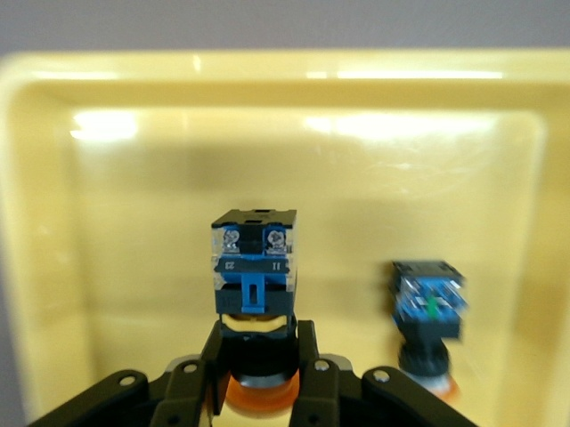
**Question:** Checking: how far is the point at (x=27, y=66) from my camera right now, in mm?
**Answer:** roughly 178 millimetres

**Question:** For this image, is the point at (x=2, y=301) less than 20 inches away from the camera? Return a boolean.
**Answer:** true

